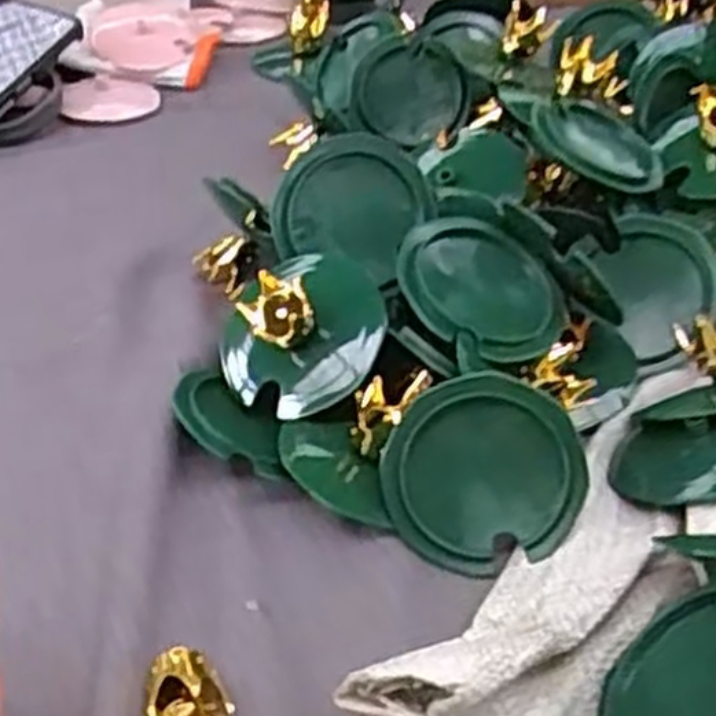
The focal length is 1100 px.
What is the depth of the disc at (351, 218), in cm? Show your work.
Edge pixels: (285, 173), (431, 216)
True size ≈ 6.8 cm
Apparent size = √((431 - 285)² + (216 - 173)²) = 152 px
Distance from the camera = focal length · true size / apparent size = 1100 · 6.8 / 152 = 49.2 cm
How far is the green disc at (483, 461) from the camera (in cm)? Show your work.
Edge pixels: (378, 471), (587, 471)
True size ≈ 8.0 cm
Apparent size = 587 - 378 = 209 px
Distance from the camera = focal length · true size / apparent size = 1100 · 8.0 / 209 = 42.1 cm
